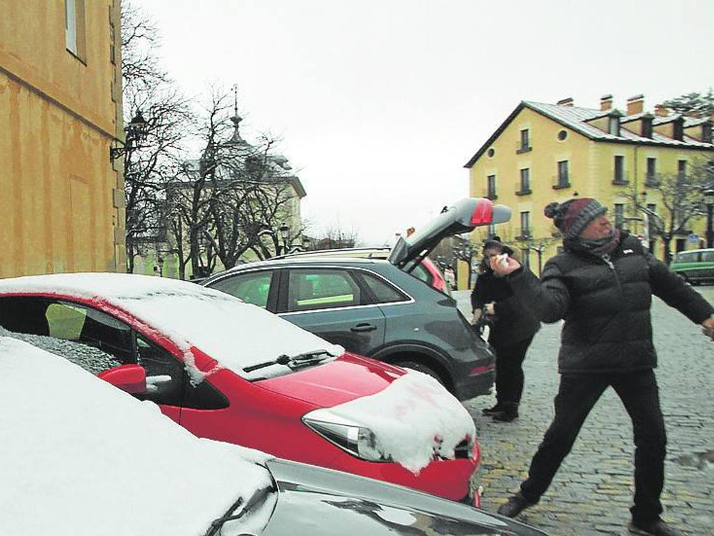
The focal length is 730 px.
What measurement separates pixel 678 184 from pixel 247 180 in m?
28.9

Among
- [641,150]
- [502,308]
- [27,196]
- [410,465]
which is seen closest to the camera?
[410,465]

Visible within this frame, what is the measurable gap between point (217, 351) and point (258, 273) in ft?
10.5

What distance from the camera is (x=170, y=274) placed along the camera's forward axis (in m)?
61.2

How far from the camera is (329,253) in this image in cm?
791

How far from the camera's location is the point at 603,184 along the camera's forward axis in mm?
52328

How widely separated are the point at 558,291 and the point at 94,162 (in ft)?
37.7

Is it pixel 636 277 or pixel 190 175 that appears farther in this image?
pixel 190 175

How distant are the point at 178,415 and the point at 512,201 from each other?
56.6 meters

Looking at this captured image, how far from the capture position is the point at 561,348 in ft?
13.8

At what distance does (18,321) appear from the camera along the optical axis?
4.42 meters

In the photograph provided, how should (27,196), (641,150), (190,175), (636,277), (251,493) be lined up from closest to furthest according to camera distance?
(251,493), (636,277), (27,196), (190,175), (641,150)

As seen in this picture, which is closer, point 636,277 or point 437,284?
point 636,277

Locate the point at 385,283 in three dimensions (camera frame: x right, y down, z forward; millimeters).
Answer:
(256, 141, 6621)

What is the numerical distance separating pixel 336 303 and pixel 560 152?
51.2 m

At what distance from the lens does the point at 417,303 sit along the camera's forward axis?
21.4ft

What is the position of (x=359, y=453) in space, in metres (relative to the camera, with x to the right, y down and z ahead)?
(0.01, 0.86, 3.41)

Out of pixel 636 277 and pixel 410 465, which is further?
pixel 636 277

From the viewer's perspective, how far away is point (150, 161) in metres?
28.1

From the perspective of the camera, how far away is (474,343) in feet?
21.3

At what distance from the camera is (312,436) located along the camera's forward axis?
11.5 feet

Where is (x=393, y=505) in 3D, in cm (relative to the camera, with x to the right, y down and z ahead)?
(11, 74, 229)

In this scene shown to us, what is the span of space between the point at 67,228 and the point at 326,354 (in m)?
9.15
